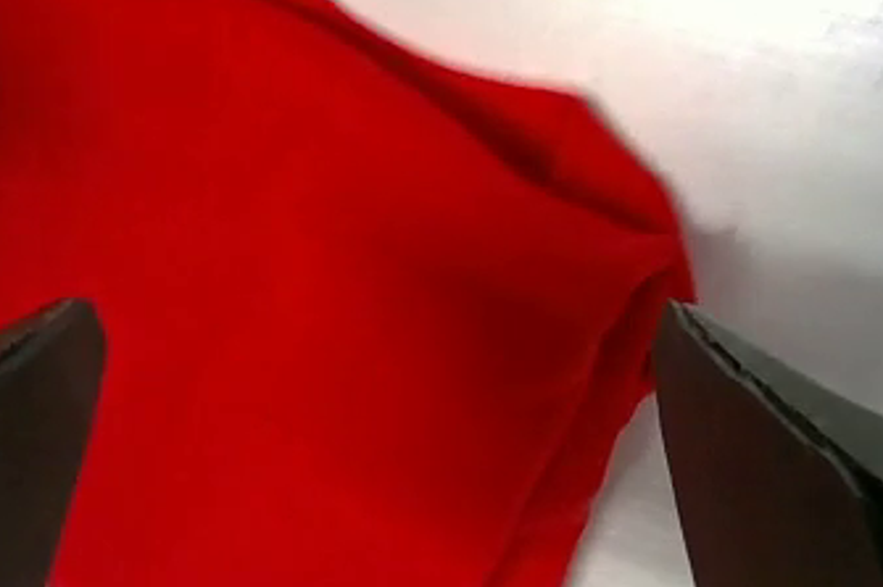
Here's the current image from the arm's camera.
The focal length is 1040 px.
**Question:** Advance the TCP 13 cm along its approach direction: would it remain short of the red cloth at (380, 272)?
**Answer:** No.

